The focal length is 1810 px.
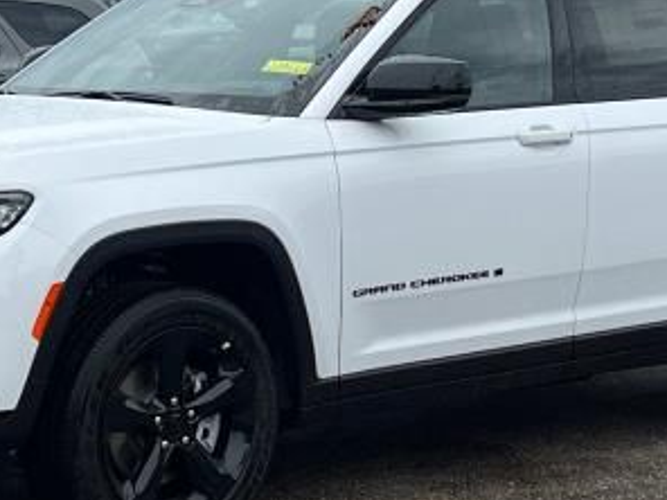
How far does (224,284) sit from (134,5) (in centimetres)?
163

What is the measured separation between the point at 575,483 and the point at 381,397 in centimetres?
92

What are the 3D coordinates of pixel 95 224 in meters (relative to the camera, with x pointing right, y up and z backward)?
(-0.63, 0.07, -4.77)

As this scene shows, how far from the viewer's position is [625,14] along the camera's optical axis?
6319 mm

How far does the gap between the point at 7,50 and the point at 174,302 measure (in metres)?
7.56

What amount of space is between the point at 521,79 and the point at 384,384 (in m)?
1.16

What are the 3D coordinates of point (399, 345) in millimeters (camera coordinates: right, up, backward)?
(202, -291, -5523)

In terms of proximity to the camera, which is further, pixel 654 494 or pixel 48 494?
pixel 654 494

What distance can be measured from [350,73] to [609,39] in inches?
46.7

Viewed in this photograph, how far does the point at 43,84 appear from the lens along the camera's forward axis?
20.2 ft

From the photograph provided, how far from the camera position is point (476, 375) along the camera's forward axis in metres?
5.75

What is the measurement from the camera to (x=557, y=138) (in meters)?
5.88

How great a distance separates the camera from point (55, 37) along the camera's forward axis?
40.9 ft

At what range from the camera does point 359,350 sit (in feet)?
17.8

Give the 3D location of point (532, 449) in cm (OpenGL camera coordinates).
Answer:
(71, -71, -653)

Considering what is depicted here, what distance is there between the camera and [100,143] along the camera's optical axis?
4927 millimetres

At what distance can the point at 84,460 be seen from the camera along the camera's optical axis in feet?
15.8

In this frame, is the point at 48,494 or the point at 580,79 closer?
the point at 48,494

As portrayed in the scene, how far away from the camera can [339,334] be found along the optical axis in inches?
211

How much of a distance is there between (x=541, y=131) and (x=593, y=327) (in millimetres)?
716

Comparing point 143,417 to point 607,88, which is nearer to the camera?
point 143,417
